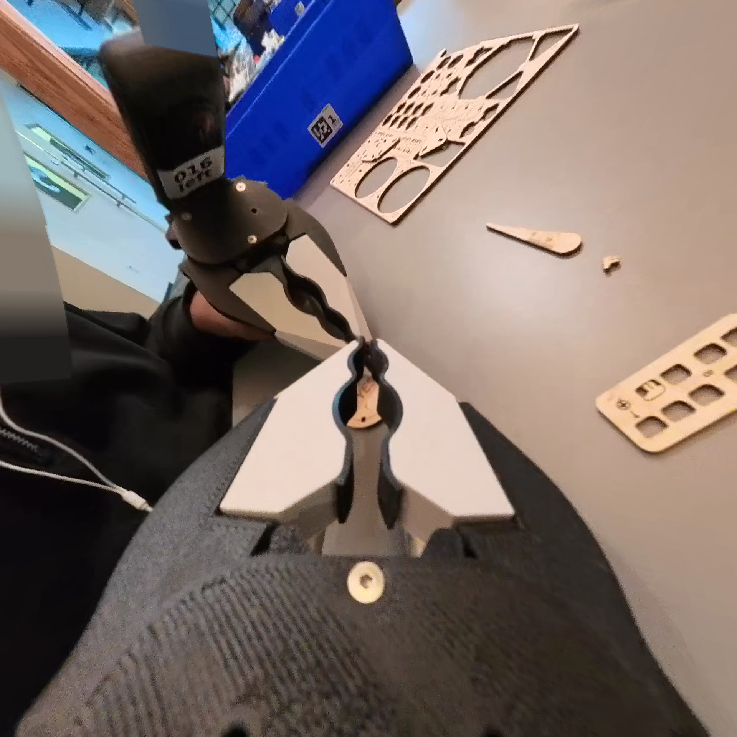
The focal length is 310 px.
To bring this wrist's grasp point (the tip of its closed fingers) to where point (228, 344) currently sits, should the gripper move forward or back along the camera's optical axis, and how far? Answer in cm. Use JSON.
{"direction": "forward", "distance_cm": 18.1}

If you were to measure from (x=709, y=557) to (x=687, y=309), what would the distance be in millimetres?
85

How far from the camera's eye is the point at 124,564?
2.19 inches

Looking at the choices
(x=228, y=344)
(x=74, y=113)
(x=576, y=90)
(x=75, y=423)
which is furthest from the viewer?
(x=74, y=113)

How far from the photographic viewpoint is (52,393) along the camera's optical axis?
0.732 ft

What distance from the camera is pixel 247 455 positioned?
0.077 meters

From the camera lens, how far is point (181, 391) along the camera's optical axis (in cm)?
31.5

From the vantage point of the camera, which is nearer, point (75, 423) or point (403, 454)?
point (403, 454)

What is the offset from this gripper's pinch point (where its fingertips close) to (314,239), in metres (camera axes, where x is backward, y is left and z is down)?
(-0.053, 0.036, -0.072)

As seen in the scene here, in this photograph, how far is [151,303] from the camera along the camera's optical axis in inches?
145.66

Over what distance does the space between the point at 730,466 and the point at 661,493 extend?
0.065ft

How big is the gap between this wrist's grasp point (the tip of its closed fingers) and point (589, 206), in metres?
0.134

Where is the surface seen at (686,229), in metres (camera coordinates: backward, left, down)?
(-0.129, -0.132, -0.058)

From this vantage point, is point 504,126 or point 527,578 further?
point 504,126

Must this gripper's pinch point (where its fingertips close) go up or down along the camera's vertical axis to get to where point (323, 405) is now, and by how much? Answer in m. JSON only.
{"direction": "down", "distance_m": 0.025}

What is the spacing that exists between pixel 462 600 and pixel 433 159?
31.4cm

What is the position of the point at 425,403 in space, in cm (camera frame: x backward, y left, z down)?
(-9.4, -1.7, 1.1)

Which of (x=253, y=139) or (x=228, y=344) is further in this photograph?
(x=253, y=139)

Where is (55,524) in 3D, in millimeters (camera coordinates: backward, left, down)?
(-183, 185, 93)

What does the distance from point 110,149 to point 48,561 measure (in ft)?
6.257

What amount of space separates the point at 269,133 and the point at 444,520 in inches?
19.27

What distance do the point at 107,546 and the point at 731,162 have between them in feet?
1.245

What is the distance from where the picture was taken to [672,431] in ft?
0.338

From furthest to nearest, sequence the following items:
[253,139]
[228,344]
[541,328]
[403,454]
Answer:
[253,139], [228,344], [541,328], [403,454]

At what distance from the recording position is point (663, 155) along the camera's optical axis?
5.83 inches

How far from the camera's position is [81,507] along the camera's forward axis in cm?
19.7

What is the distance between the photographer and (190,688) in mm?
40
